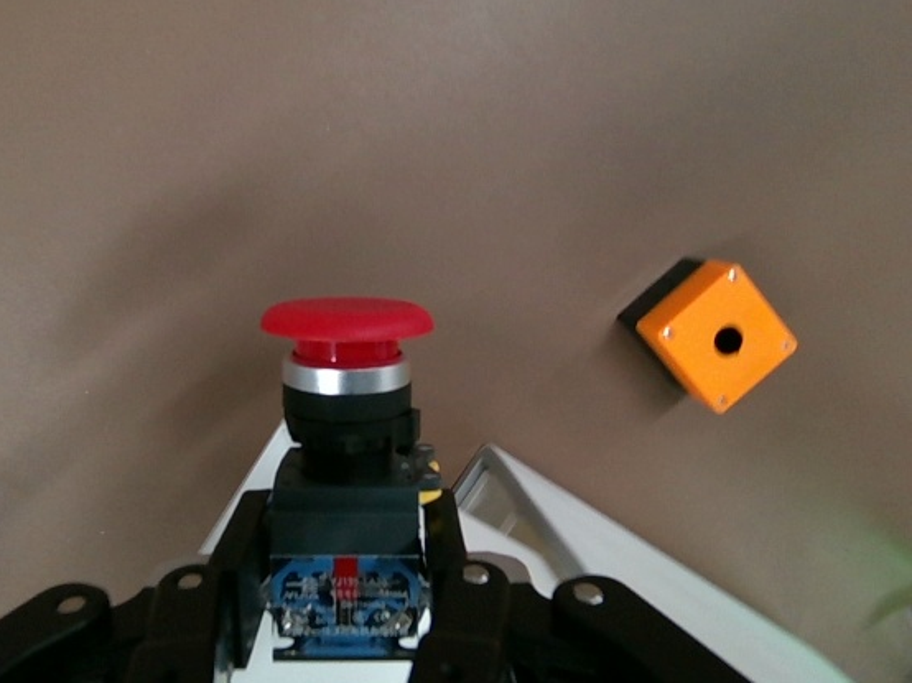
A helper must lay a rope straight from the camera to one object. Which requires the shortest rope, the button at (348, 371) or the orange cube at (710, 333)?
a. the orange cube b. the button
b.
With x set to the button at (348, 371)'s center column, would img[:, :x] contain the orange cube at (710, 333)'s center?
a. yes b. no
b.
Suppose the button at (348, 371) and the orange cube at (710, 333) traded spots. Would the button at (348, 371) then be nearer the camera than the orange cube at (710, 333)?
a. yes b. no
b.
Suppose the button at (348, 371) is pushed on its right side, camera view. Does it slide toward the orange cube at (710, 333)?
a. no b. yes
a.
